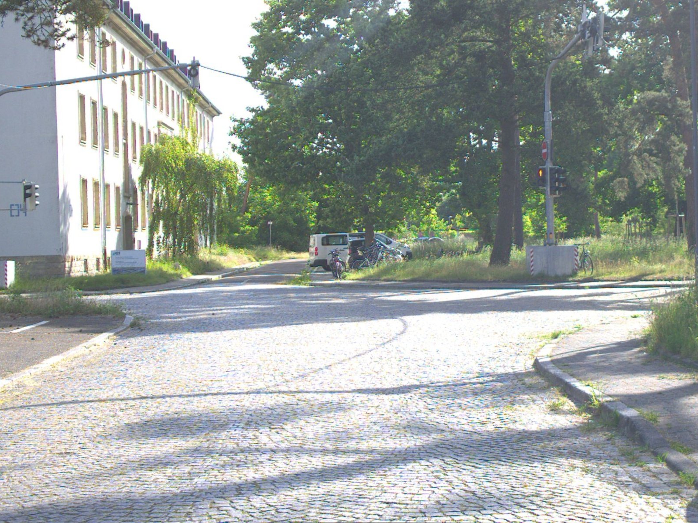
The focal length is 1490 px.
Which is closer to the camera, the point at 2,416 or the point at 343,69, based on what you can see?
the point at 2,416

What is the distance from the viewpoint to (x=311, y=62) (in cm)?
6638

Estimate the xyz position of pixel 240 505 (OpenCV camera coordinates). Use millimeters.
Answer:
(-624, 1394, 8593)

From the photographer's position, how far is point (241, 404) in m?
13.9

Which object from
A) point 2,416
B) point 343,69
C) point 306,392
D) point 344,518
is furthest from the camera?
point 343,69

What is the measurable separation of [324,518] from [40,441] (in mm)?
4340

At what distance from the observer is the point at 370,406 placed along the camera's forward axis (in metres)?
13.6

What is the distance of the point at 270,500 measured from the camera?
28.9 feet

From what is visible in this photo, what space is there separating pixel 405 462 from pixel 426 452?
50cm

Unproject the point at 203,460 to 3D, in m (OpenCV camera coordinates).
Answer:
(-1.02, 1.38, 10.43)

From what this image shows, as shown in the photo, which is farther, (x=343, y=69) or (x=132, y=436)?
(x=343, y=69)

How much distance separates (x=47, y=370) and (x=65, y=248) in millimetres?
38436

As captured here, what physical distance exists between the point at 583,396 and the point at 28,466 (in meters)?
5.79

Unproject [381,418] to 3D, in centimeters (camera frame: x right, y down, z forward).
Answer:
(27, 132, 1269)

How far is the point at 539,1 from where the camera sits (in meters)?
50.4

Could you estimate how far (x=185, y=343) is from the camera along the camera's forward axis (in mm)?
22352

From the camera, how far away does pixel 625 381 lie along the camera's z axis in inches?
579

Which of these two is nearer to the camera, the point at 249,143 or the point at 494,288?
the point at 494,288

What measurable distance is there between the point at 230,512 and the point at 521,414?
5.18 m

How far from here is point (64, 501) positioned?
8954mm

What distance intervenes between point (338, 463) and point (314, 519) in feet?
6.86

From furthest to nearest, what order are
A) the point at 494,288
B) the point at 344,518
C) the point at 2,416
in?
the point at 494,288 → the point at 2,416 → the point at 344,518

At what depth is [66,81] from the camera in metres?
56.7
